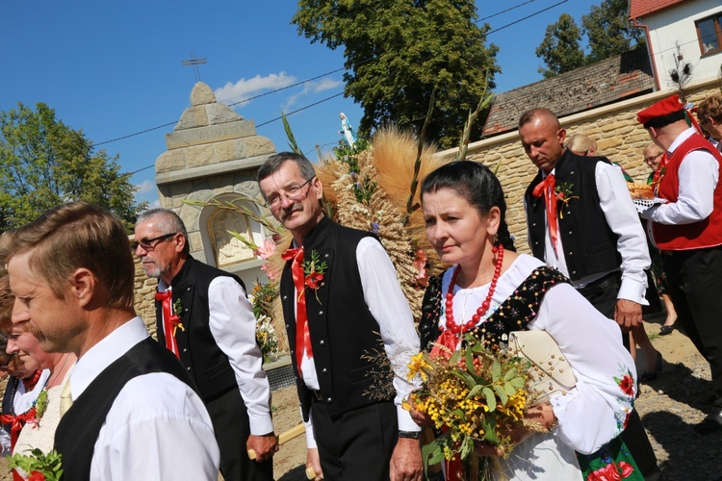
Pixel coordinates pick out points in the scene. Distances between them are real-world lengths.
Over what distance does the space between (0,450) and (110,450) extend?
2.20m

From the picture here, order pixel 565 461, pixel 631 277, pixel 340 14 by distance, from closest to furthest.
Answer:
pixel 565 461 → pixel 631 277 → pixel 340 14

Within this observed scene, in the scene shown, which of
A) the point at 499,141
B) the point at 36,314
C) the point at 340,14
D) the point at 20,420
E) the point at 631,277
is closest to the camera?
the point at 36,314

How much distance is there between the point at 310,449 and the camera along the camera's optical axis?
10.1 ft

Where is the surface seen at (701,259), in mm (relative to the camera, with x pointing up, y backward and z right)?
(-122, -3715, 2214)

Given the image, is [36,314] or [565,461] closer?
[36,314]

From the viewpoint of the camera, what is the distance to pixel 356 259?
9.29 feet

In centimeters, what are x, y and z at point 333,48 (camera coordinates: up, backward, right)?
(916, -2725, -131)

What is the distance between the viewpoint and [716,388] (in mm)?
3818

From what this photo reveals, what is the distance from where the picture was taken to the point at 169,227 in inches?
148

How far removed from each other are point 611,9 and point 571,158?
6113 centimetres

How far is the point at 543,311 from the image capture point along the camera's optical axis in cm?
196

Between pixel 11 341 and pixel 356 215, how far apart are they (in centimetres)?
193

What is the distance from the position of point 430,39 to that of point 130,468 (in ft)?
82.8

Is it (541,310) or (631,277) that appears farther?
(631,277)

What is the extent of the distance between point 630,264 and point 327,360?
6.21 ft

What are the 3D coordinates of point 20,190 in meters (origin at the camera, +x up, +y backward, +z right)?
(2.61, -30.03, -17.90)

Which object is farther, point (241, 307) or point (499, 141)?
point (499, 141)

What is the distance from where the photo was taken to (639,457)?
8.43 feet

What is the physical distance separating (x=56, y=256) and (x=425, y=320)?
1.35 metres

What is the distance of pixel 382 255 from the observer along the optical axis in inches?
111

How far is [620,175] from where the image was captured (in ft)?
11.5

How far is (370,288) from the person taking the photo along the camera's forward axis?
9.04 feet
